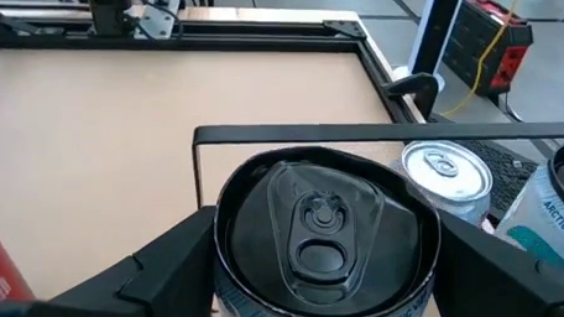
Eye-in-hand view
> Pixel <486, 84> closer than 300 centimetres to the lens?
yep
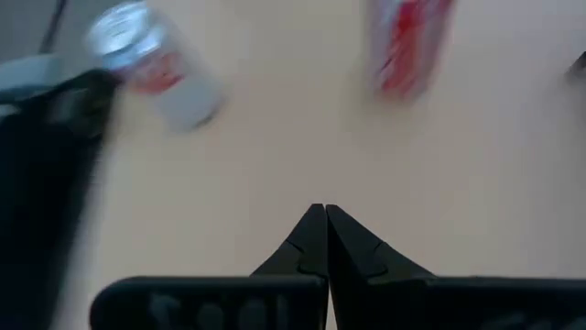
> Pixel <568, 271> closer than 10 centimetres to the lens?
nope
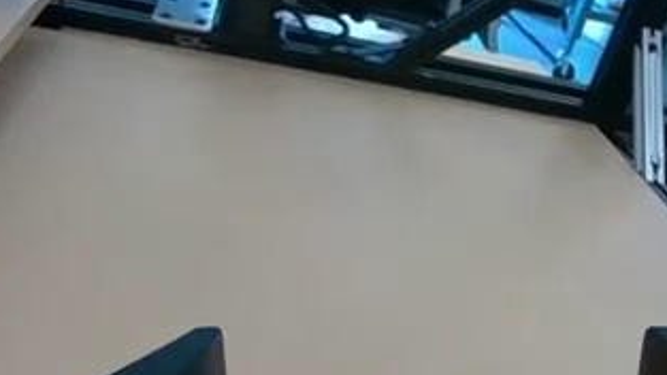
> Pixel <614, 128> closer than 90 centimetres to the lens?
yep
